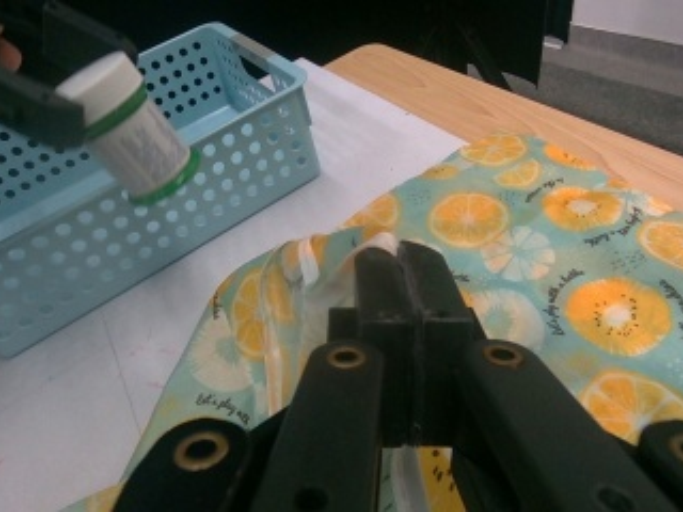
Prompt: Assess if the bag @ [583, 297] is at a larger distance from the camera than the jar @ [129, 126].
Response: yes

Prompt: Of the spot at pixel [259, 385] and the spot at pixel [316, 156], which is a longer way from the camera?
Response: the spot at pixel [316, 156]

Prompt: what is distance of the spot at pixel [649, 190] to the camera
Response: about 0.312 m

